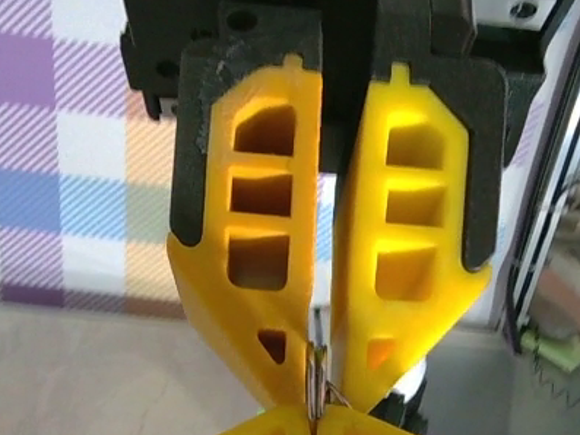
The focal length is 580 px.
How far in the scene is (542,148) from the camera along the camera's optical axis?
0.748m

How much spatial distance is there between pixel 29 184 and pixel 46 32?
0.667 feet

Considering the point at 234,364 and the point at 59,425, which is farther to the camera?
the point at 59,425

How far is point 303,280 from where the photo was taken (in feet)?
0.323

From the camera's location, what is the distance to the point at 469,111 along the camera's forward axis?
10.4 cm

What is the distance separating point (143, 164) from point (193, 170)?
690mm

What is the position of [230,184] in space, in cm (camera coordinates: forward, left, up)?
(10.1, 1.0, 0.6)

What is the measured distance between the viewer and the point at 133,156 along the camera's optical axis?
0.761 meters

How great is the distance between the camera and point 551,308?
0.844 m

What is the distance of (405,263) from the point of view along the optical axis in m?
0.104

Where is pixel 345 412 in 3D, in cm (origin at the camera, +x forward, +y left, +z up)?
(8.6, -0.8, -2.9)

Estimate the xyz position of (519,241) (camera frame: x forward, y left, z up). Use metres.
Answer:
(0.796, -0.323, -0.034)

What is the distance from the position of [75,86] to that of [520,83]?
2.241 feet

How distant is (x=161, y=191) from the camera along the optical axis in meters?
0.782

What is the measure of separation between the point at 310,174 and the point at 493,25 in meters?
0.065

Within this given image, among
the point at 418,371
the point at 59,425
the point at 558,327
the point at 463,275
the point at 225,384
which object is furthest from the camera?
the point at 558,327

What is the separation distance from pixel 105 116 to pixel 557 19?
0.682 metres

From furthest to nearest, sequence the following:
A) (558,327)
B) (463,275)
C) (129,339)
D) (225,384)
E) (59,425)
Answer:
(558,327)
(129,339)
(225,384)
(59,425)
(463,275)

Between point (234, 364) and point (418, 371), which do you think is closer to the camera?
point (234, 364)

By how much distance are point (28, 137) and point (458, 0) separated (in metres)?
0.743

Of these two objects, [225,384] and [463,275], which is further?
[225,384]

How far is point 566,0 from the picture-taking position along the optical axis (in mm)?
125

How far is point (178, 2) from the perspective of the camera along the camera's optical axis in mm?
117
